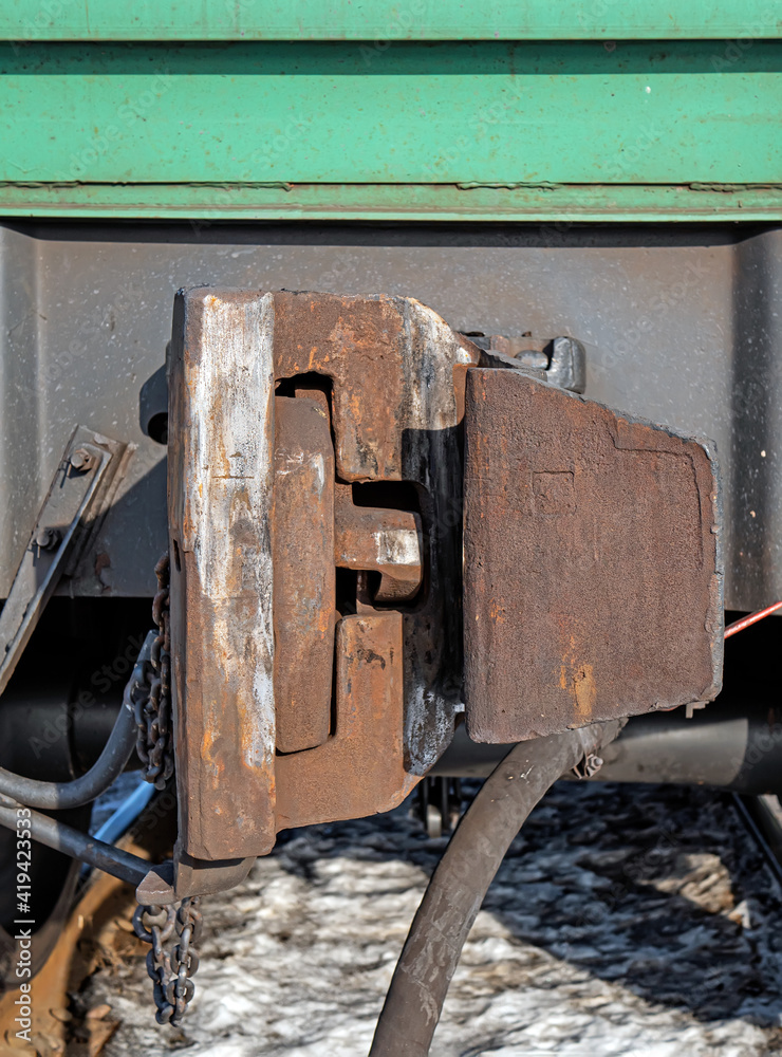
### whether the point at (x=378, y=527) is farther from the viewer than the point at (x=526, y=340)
no

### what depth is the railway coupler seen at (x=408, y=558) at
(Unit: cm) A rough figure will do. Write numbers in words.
one hundred ten centimetres

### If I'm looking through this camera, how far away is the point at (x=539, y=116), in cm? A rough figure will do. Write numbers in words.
one hundred twenty-five centimetres

